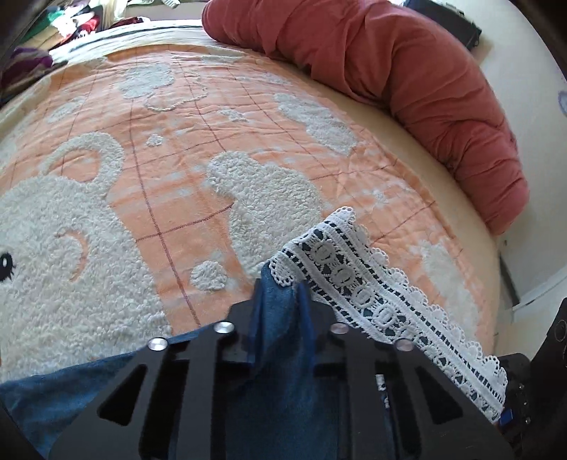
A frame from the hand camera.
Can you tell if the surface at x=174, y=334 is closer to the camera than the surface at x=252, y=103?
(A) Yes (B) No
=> (A) Yes
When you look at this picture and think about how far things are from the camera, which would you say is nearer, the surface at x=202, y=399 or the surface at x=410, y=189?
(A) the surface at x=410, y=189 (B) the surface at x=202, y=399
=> (B) the surface at x=202, y=399
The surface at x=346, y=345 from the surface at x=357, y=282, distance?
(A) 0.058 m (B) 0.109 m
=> (A) 0.058 m
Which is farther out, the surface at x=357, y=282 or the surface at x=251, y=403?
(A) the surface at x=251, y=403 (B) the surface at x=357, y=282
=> (B) the surface at x=357, y=282
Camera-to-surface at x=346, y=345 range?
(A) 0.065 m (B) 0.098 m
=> (A) 0.065 m
